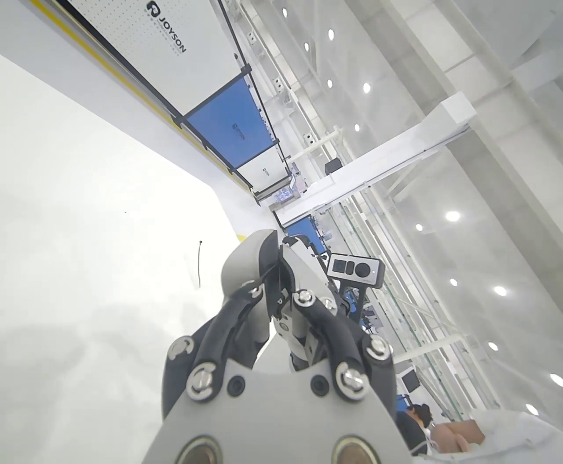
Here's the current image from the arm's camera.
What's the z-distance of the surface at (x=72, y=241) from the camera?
Roughly 0.24 meters.
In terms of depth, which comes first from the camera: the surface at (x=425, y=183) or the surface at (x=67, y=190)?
The surface at (x=67, y=190).
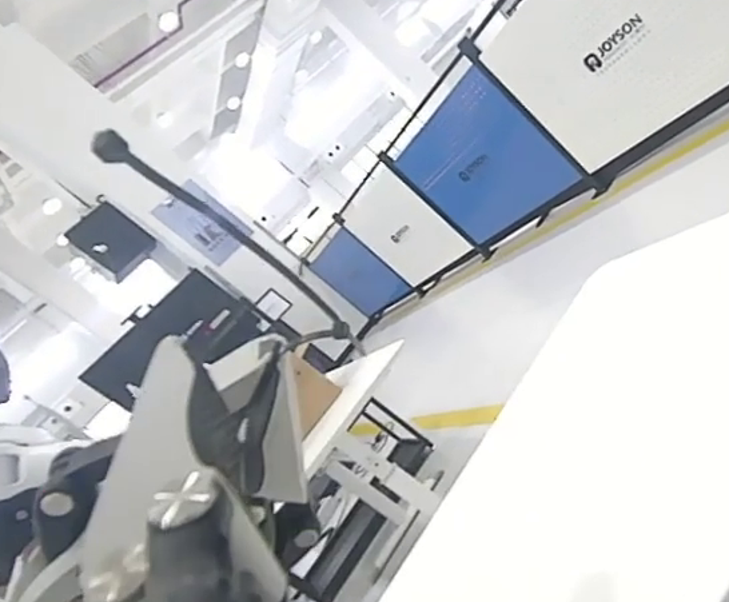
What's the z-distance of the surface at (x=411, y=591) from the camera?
Roughly 0.56 meters.
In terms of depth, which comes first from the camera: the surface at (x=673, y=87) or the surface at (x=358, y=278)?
The surface at (x=673, y=87).
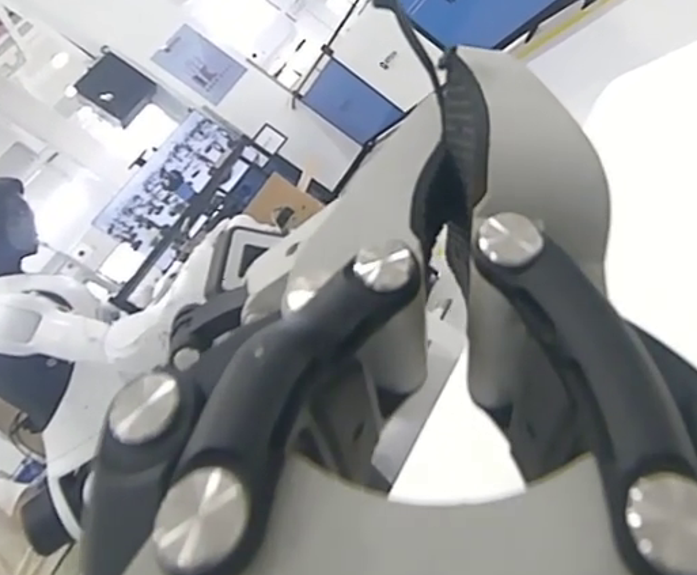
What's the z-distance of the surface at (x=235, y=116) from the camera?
Roughly 5.11 meters.
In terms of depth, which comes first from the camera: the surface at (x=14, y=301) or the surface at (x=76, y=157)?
The surface at (x=14, y=301).
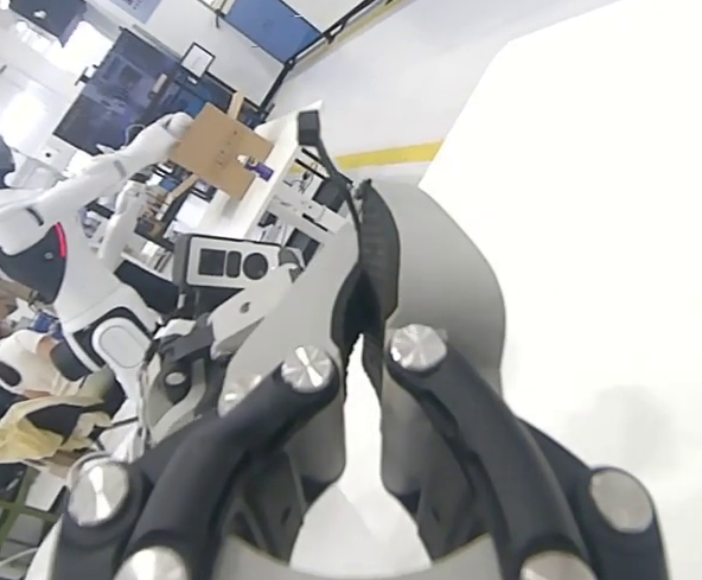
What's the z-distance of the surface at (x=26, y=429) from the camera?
Roughly 2.73 meters.
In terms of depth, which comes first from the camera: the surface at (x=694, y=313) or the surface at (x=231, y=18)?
The surface at (x=694, y=313).
